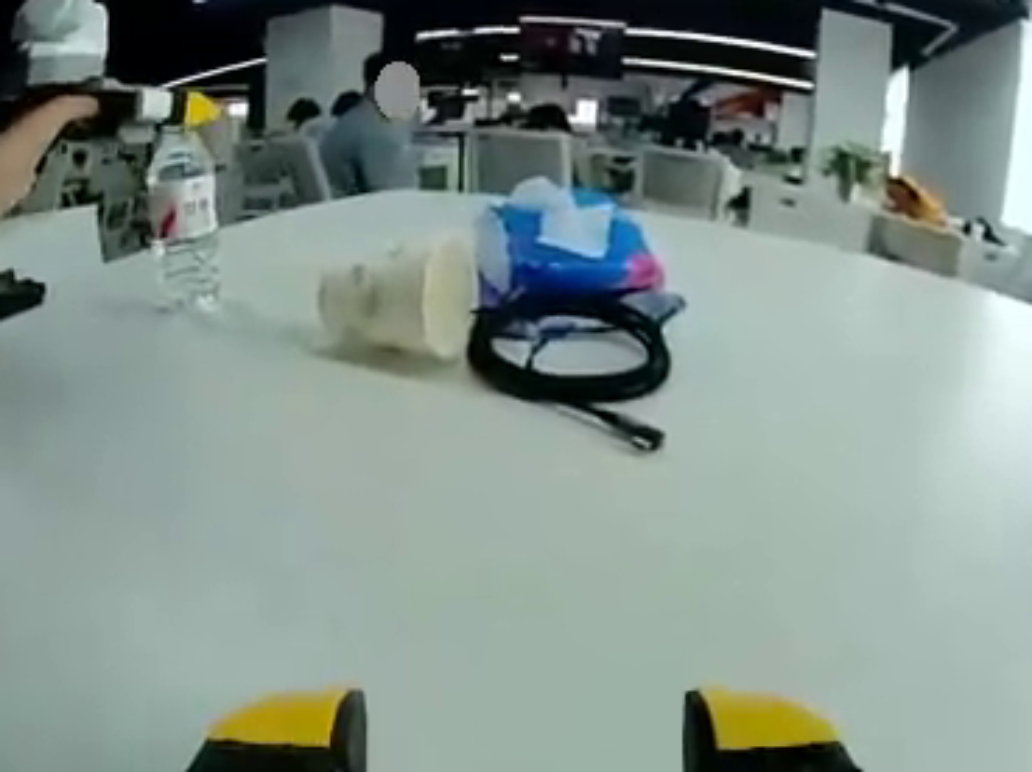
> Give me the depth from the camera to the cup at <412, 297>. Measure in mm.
The distance between the lens and the cup at <412, 297> is 327 mm.
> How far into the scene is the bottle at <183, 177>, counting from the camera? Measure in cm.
The camera is separated from the bottle at <183, 177> by 39.3 cm.
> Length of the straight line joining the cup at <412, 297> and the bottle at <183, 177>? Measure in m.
The straight-line distance between the cup at <412, 297> and the bottle at <183, 177> is 0.254 m.
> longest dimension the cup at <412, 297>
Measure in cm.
The physical length of the cup at <412, 297> comes to roughly 9.8 cm.
